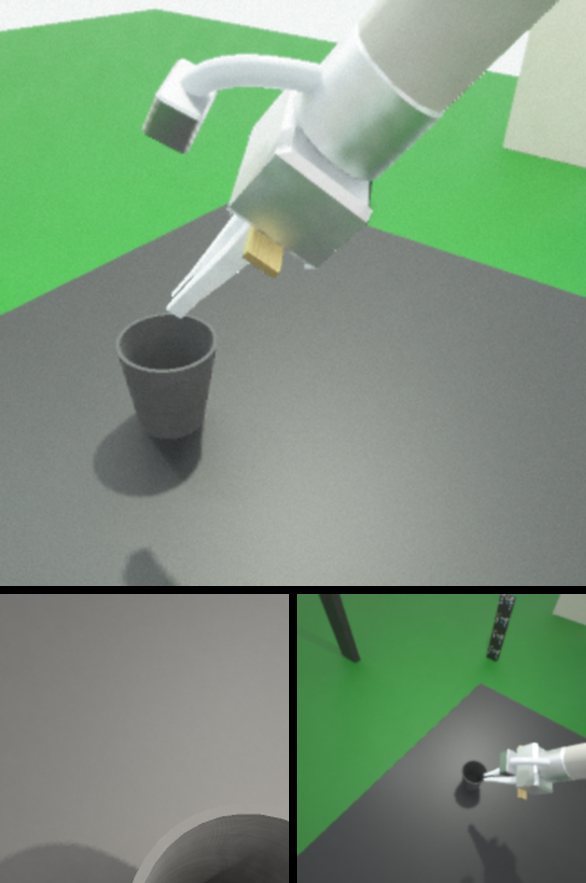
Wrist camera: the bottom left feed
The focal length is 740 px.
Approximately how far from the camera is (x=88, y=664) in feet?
1.007

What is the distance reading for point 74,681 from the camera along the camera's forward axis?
11.89 inches

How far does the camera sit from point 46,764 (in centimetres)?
28.4

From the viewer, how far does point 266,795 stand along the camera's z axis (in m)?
0.299
